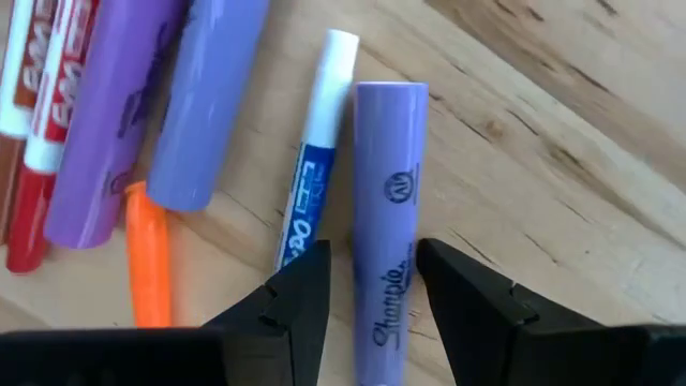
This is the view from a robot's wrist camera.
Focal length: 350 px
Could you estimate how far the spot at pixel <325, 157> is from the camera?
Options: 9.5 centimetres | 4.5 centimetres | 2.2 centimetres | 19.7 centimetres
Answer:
9.5 centimetres
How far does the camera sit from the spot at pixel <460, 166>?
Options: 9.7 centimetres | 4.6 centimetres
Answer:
9.7 centimetres
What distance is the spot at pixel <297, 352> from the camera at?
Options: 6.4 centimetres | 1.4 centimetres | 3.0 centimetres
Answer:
6.4 centimetres
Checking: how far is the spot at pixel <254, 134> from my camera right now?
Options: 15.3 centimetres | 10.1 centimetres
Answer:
10.1 centimetres
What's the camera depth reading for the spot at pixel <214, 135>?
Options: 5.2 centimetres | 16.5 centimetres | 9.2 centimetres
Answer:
9.2 centimetres
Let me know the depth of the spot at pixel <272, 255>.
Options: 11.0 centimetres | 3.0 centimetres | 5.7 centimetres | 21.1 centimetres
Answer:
11.0 centimetres
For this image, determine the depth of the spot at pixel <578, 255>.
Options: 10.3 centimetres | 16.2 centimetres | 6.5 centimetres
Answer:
10.3 centimetres
